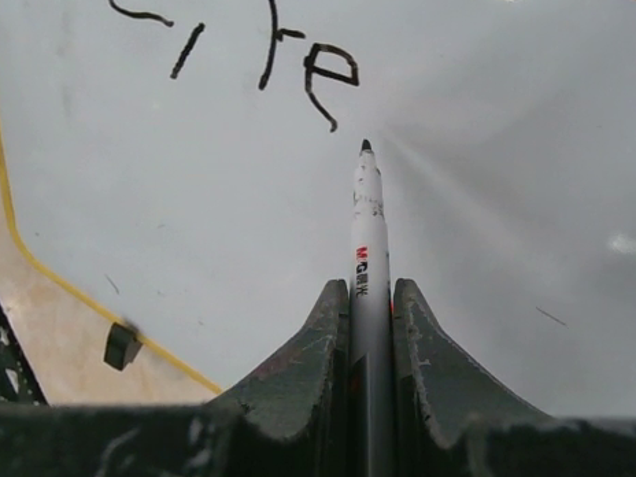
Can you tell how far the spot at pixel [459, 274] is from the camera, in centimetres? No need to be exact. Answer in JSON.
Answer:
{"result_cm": 20}
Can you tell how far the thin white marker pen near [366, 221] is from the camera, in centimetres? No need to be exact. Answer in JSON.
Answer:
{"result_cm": 15}
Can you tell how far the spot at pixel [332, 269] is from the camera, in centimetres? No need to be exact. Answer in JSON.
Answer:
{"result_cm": 23}
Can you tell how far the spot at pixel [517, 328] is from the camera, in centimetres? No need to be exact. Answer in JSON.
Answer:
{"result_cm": 20}
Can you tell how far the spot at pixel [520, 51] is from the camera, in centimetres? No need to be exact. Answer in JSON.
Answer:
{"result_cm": 15}
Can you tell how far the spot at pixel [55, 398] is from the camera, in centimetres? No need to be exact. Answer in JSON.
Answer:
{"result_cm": 41}
